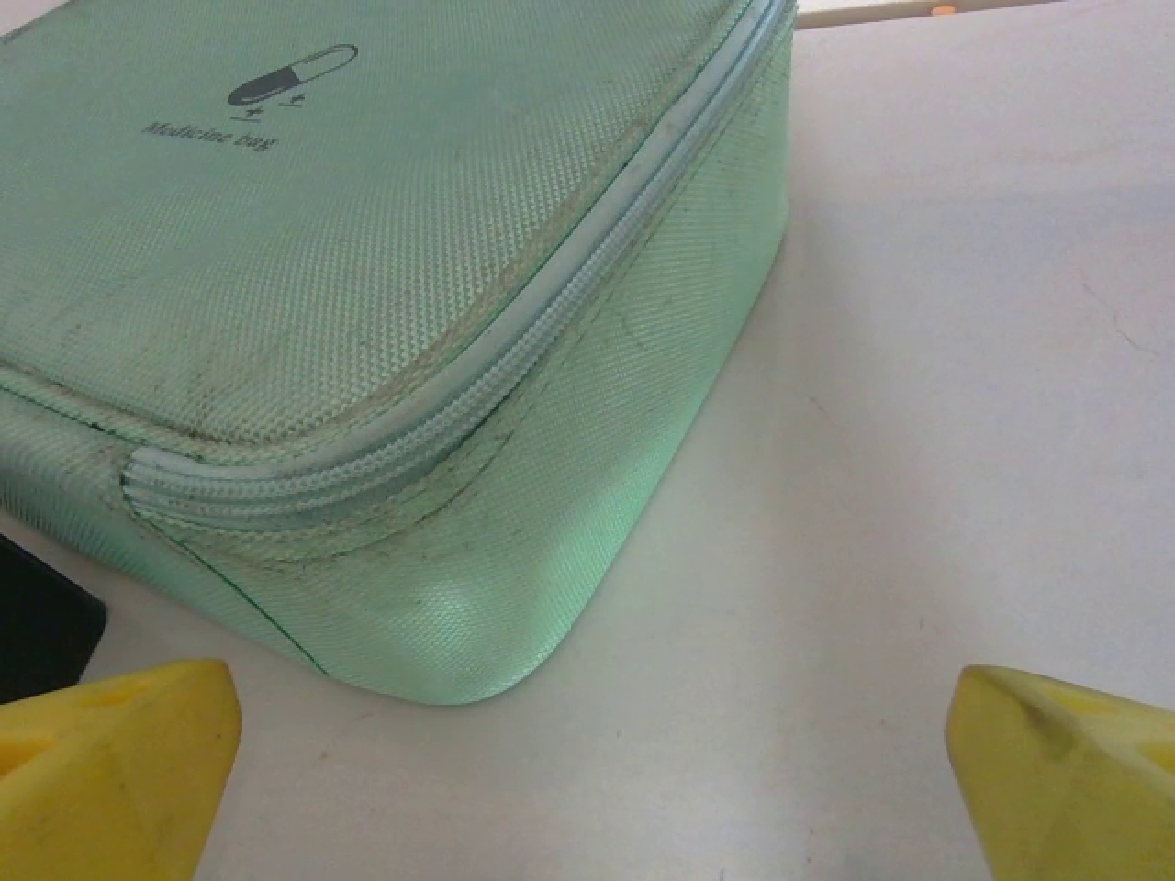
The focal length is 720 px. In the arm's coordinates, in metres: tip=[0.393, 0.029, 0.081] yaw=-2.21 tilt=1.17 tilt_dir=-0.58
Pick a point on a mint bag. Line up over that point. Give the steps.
Mint bag: pixel (369, 276)
Where the gripper would land: (642, 818)
Error right in the image ≈ -0.035 m
Error up in the image ≈ 0.066 m
Image right, in the arm's axes = (cos(yaw), sin(yaw)) = (cos(-2.21), sin(-2.21)) = (-0.597, -0.803)
Image up, in the arm's axes = (-sin(yaw), cos(yaw)) = (0.803, -0.597)
Move = error right * image right + error up * image up = -0.035 * (-0.597, -0.803) + 0.066 * (0.803, -0.597) = (0.074, -0.011) m
Goal = tip + move = (0.393, 0.029) + (0.074, -0.011) = (0.467, 0.018) m
Distance to move = sqrt(0.074^2 + (-0.011)^2) = 0.075 m
Lined up already (within 0.02 m)? 0.075 >= 0.02, so no
